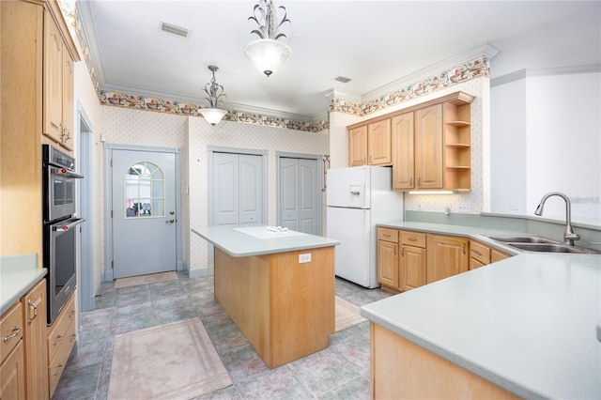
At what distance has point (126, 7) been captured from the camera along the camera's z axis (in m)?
2.47

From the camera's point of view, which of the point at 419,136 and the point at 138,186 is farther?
the point at 138,186

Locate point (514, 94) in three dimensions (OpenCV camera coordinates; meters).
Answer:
(2.78, -1.37, 3.74)

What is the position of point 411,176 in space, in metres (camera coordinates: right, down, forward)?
(1.39, -0.30, 3.59)

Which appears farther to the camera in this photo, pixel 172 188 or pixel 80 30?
pixel 172 188

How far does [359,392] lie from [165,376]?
1.33m

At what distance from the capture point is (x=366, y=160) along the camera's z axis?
4145 mm

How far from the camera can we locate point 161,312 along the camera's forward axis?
10.2 feet

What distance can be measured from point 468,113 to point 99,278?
5057 millimetres

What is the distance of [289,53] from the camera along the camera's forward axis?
6.73ft

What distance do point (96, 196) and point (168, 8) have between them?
2.47 metres

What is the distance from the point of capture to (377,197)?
3756 mm

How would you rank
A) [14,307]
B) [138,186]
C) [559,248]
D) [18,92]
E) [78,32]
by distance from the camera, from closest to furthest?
[14,307] → [18,92] → [559,248] → [78,32] → [138,186]

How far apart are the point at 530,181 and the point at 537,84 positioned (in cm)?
124

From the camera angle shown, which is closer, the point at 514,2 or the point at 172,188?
the point at 514,2

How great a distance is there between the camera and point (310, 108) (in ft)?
17.8

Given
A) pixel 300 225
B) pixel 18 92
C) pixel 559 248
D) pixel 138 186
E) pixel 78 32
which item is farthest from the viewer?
pixel 300 225

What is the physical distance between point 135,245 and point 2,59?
3.37m

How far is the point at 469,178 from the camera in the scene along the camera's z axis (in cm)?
333

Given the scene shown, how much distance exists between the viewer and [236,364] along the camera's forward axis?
2.14m

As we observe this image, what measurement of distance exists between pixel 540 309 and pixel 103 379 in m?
2.51

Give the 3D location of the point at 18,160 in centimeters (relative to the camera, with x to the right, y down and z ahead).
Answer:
(-151, -21, 154)

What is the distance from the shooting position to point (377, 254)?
3754 millimetres
